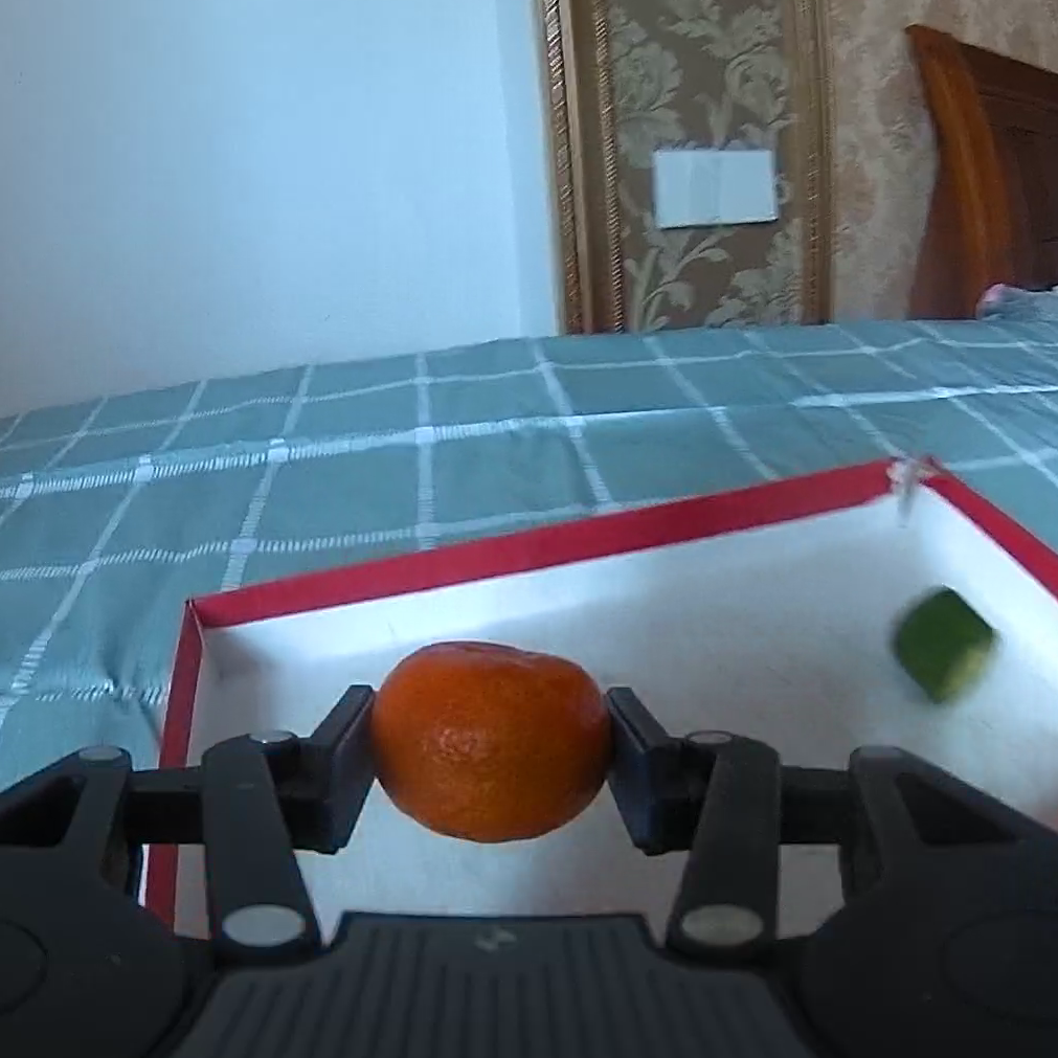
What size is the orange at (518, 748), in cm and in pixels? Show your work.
Real span ≈ 4.1 cm
Edges: (372, 718), (607, 767)
Span in the image = √((607 - 372)² + (767 - 718)²) = 240 px
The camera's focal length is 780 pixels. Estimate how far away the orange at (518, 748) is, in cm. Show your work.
Depth = focal length × real span / span in the image = 780 × 4.1 / 240 = 13.3 cm
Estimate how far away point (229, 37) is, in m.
0.67
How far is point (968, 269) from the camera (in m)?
0.94
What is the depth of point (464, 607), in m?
0.29
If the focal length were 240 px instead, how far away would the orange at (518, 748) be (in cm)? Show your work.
Depth = focal length × real span / span in the image = 240 × 4.1 / 240 = 4.1 cm
